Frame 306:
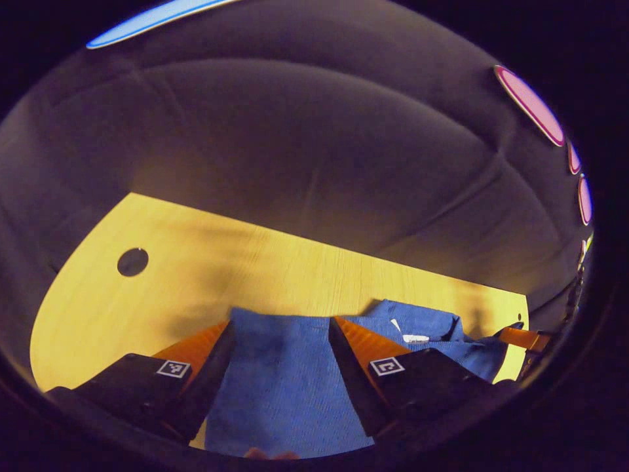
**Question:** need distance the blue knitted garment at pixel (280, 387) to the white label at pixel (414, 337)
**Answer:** approx. 212 millimetres

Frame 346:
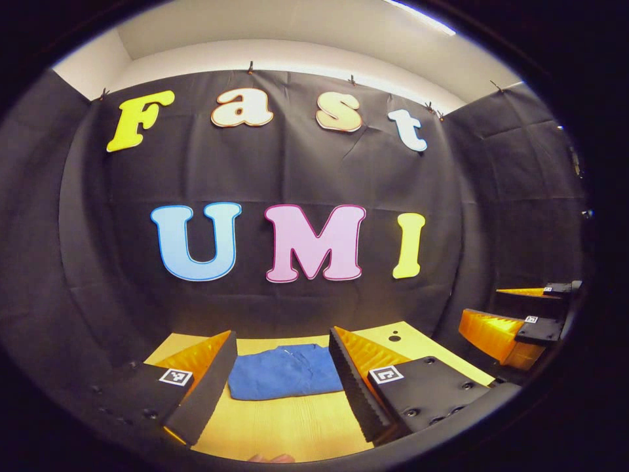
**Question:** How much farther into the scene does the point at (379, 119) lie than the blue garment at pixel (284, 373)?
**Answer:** approx. 292 millimetres

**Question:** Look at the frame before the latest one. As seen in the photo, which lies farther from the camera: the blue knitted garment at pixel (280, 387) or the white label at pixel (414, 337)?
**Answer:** the white label

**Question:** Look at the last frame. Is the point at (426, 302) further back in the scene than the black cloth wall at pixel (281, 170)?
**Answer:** yes

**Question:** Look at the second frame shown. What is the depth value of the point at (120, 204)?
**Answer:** approx. 534 millimetres

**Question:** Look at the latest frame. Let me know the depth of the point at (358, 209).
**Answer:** approx. 776 millimetres

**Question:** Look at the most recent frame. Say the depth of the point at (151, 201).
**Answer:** approx. 579 millimetres

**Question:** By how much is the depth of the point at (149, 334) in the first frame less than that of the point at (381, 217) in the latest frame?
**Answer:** 631 millimetres

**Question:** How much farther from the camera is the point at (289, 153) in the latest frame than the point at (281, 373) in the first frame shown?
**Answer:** 495 millimetres

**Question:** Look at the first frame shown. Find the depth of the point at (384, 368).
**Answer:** approx. 73 millimetres

